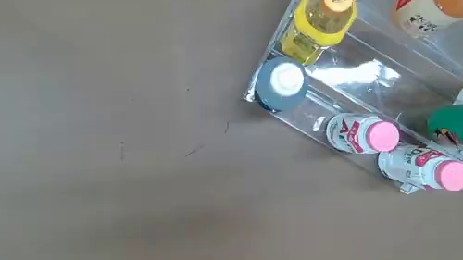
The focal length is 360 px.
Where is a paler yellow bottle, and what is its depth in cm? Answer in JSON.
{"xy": [325, 11], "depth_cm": 34.6}
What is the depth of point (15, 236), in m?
0.669
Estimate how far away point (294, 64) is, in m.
0.431
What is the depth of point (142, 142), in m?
0.656
